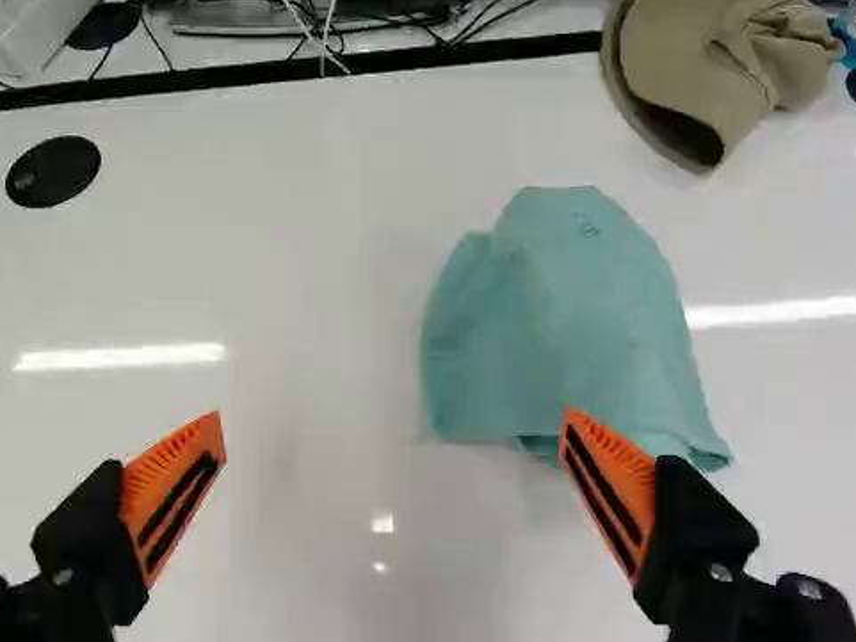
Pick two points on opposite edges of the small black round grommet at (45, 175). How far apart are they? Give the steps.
Physical size ≈ 8.8 cm
Opposite edges: (7, 195), (98, 149)
Size in the image = √((98 − 7)² + (195 − 149)²) = 102 px
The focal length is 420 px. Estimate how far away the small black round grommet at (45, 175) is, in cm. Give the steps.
Depth = focal length × physical size ÷ size in the image = 420 × 8.8 ÷ 102 = 36.2 cm
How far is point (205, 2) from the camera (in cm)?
45.9
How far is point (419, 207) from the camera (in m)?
0.35
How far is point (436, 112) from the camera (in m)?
0.40
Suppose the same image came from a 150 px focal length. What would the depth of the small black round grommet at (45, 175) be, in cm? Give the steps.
Depth = focal length × physical size ÷ size in the image = 150 × 8.8 ÷ 102 = 12.9 cm
